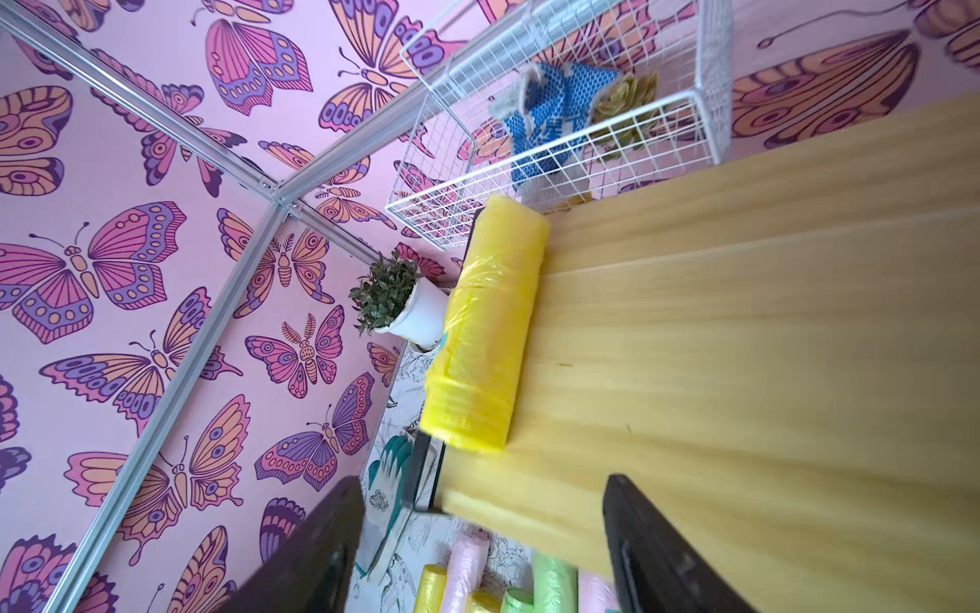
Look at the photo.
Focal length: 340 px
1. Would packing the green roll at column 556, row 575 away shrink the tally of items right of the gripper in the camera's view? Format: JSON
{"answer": "yes"}
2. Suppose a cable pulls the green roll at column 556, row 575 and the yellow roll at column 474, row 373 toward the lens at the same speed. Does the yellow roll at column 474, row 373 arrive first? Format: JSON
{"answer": "yes"}
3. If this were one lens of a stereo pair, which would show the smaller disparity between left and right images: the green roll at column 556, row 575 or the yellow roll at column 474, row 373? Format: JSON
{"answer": "the green roll"}
